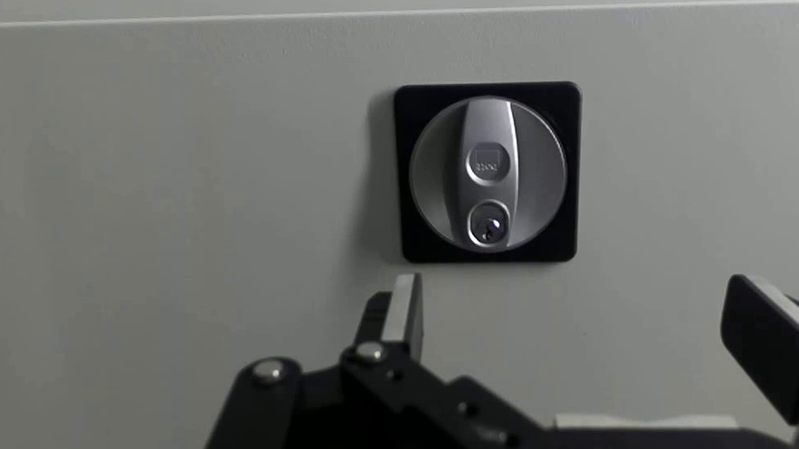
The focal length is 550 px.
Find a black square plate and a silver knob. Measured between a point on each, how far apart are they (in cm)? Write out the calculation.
Black square plate: pixel (566, 249), depth ≈ 29.1 cm
Silver knob: pixel (489, 176), depth ≈ 27.3 cm
Gap across the image ≈ 5.5 cm
Depth gap = 29.1 - 27.3 = 1.8 cm
Straight-line distance = sqrt(gap across the image^2 + depth gap^2) = sqrt(5.5^2 + 1.8^2) = 5.8 cm
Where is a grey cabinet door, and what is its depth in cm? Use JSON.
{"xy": [194, 216], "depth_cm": 30.0}
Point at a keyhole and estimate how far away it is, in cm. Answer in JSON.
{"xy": [489, 226], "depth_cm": 27.6}
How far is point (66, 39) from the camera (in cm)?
28.7
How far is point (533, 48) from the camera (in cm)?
27.8
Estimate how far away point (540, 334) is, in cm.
30.4
